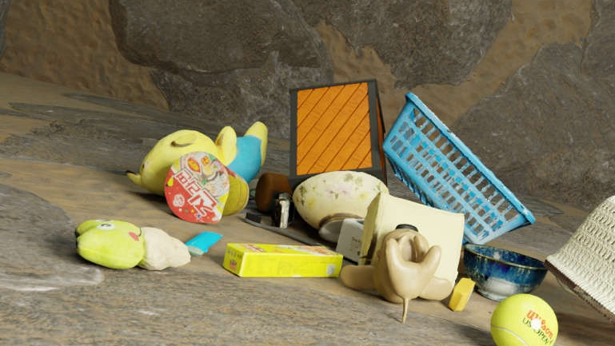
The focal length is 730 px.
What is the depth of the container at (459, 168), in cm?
118.9
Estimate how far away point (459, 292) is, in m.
0.896
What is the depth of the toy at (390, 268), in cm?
81.8
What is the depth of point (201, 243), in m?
0.893
